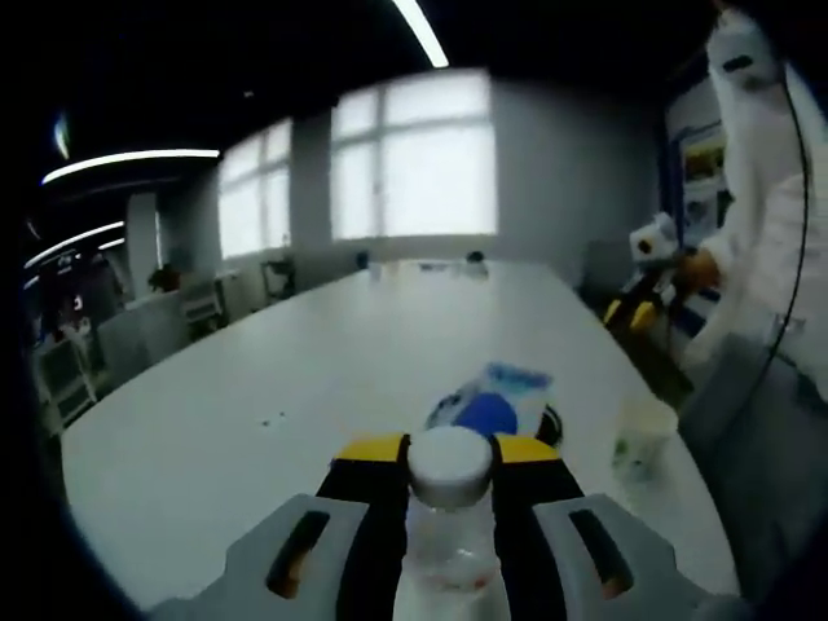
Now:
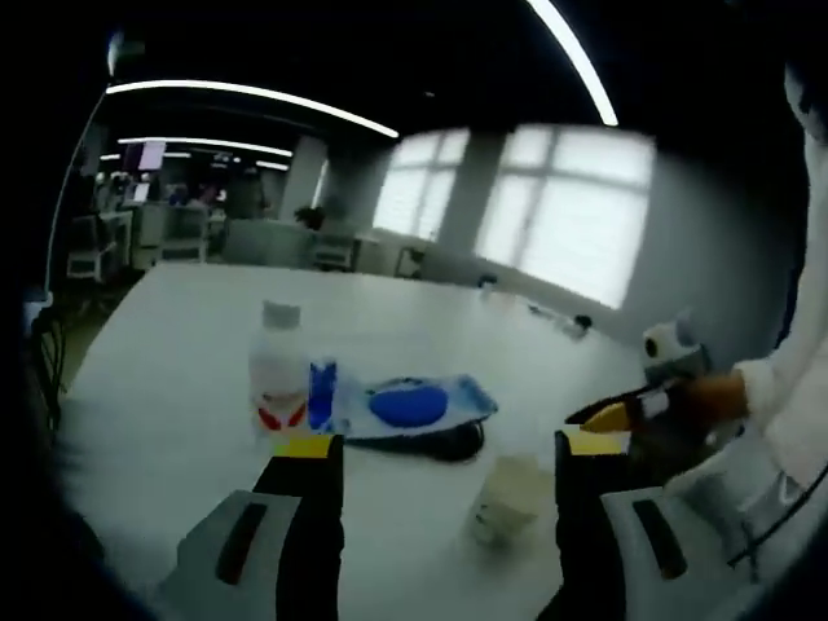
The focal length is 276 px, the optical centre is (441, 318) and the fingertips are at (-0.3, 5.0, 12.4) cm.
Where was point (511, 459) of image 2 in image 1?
[629, 397]
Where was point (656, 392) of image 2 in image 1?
[665, 284]
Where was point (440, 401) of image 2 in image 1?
[500, 403]
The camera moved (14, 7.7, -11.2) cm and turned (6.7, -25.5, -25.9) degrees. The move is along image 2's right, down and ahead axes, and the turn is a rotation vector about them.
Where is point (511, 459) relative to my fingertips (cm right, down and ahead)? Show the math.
In image 1: (629, 397)
Lens distortion: too large to triangulate
Depth ≈ 23.2 cm
Right of the camera ≈ 6.7 cm
Down from the camera ≈ 13.5 cm
From the fingertips = (right, down, depth) − fingertips = (6.7, 13.5, 23.2) − (-0.3, 5.0, 12.4) = (7.0, 8.5, 10.8) cm
Between the fingers? no
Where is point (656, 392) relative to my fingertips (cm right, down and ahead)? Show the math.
In image 1: (665, 284)
Lens distortion: too large to triangulate
Depth ≈ 21.9 cm
Right of the camera ≈ 22.9 cm
Down from the camera ≈ 7.9 cm
From the fingertips = (right, down, depth) − fingertips = (22.9, 7.9, 21.9) − (-0.3, 5.0, 12.4) = (23.2, 2.9, 9.5) cm
Between the fingers? no
